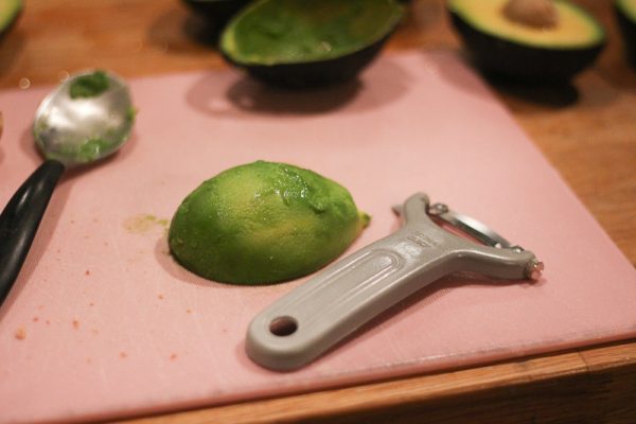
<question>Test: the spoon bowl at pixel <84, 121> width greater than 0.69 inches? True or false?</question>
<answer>True</answer>
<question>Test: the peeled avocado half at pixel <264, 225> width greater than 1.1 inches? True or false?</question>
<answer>True</answer>
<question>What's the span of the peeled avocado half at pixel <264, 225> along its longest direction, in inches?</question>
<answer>around 3.4 inches</answer>
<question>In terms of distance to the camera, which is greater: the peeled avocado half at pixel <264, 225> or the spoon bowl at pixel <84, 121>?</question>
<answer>The spoon bowl, it's more distant.</answer>
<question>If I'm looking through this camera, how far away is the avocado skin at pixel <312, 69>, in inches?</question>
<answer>About 21.4 inches.</answer>
